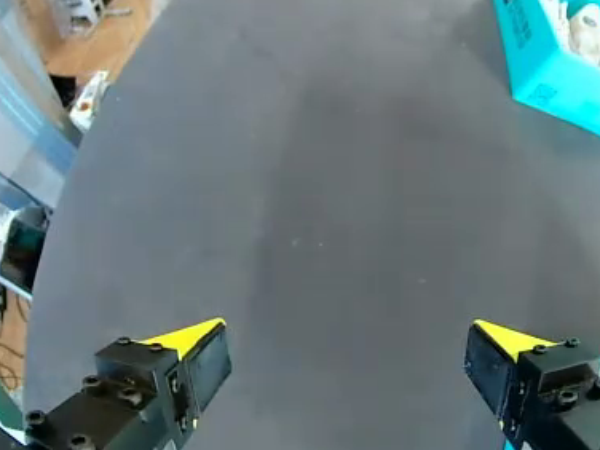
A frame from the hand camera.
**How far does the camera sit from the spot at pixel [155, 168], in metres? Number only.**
0.407

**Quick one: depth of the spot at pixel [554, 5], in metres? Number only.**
0.389

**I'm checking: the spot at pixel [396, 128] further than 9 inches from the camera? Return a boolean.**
True

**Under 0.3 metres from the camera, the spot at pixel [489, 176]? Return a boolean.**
False

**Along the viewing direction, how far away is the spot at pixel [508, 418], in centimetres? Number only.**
6.9

